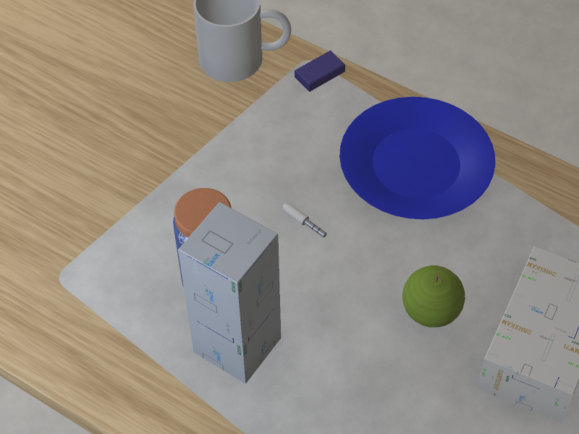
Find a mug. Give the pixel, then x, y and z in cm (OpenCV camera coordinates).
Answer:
[235,41], at (-6.4, -21.0, 144.0)

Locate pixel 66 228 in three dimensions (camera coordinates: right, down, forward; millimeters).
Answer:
(-254, 13, 1373)

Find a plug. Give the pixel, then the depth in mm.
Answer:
[302,218], 1363 mm

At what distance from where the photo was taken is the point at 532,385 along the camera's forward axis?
1.197 meters

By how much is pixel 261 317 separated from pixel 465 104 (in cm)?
133.7

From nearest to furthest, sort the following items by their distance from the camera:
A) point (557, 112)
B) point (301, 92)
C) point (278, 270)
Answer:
point (278, 270) < point (301, 92) < point (557, 112)

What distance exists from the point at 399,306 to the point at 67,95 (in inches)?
19.60

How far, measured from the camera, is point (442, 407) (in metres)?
1.239

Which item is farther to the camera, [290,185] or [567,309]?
[290,185]

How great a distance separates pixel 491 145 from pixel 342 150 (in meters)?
0.174

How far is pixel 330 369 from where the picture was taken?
1.265 metres

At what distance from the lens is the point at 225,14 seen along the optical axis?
150.9 centimetres

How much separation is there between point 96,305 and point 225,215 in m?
0.250

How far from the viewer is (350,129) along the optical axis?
143.0 centimetres

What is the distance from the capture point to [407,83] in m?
2.470

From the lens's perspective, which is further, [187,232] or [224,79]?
[224,79]

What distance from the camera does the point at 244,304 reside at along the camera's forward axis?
1.136 m

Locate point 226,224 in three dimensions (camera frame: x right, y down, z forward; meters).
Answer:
(-0.059, 0.007, 1.131)

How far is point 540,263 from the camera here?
126.2 centimetres
